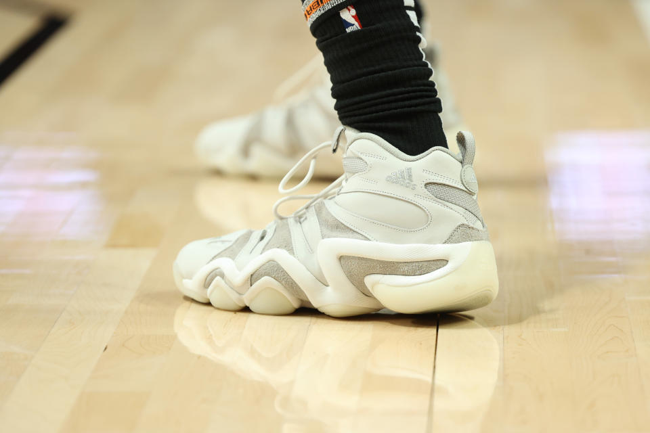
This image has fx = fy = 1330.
Which object, the grey suede overlay located at x=383, y=268 or the shoe sole located at x=341, y=295, has the longer longest side? Answer in a sentence. Answer: That would be the shoe sole.
Check whether the width of the grey suede overlay located at x=383, y=268 is under 0.02 m. Reply YES or NO. Answer: NO
Find the depth of the shoe sole located at x=341, y=295. Tell me briefly. Answer: Looks like 1.37 m.
How long is the white basketball shoe located at x=357, y=241 in actual size? Tell me briefly. Answer: Somewhere around 0.32 m.
What is the true 3D distance from the rubber outsole located at x=384, y=290 to the white basketball shoe located at x=357, y=241? Answer in a sentence. Answer: I'd say 0.06 m.
The length of the rubber outsole located at x=384, y=290 is what? Tell me briefly. Answer: Roughly 0.32 m at its longest.
How far off is the white basketball shoe located at x=357, y=241 from whoever took this picture? Tell me briefly. Answer: Somewhere near 1.35 m.
